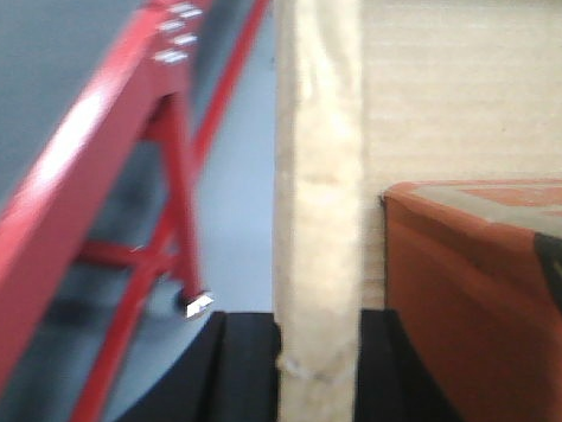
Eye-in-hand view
Need depth of the spot at pixel [397, 104] from the camera.
(a) 246 mm
(b) 479 mm
=> a
Give the depth of the orange box seen at [485, 328] relative to the camera.
(a) 234 mm
(b) 136 mm
(c) 79 mm
(d) 404 mm
=> b
How far is the spot at pixel [483, 128] from where the picture was taken?
(a) 438 mm
(b) 250 mm
=> b
Can you measure the orange box seen at [485, 328] to the spot at pixel [306, 349]?
(a) 104 mm
(b) 67 mm
(c) 160 mm
=> b
Range to the spot at pixel [65, 7]?
(a) 1314 mm
(b) 379 mm
(c) 706 mm
=> c
which is nearer, the spot at pixel [356, 311] or the spot at pixel [506, 166]
(a) the spot at pixel [506, 166]
(b) the spot at pixel [356, 311]
=> b
What's the camera depth reading for the spot at pixel [306, 349]?
(a) 146 mm
(b) 85 mm
=> b
Distance between the spot at pixel [506, 166] and the spot at pixel [65, 7] please
(a) 623 mm
(b) 307 mm
=> a
